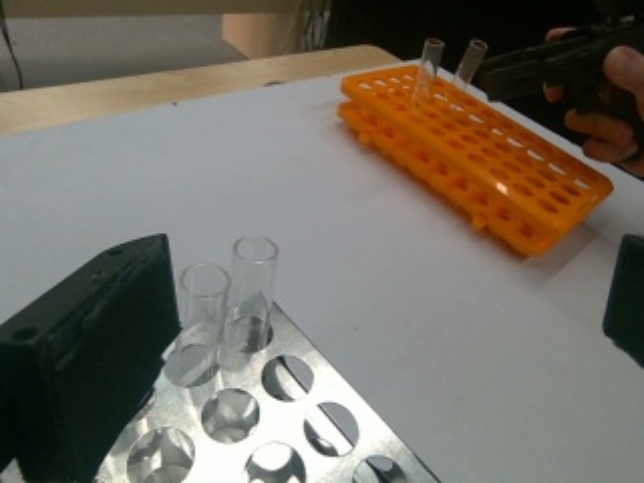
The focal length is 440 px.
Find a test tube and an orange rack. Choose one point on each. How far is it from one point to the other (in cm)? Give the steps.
Test tube: at (433, 45), depth ≈ 34.0 cm
Orange rack: at (526, 192), depth ≈ 34.6 cm
Gap in the image plane ≈ 13.6 cm
Depth gap = 34.6 - 34.0 = 0.6 cm
Distance = √(gap in the image plane² + depth gap²) = √(13.6² + 0.6²) = 13.6 cm
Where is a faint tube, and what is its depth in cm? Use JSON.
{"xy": [254, 252], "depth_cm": 14.7}
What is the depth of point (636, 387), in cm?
28.4
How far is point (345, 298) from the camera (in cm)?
28.6
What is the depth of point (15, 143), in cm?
32.5
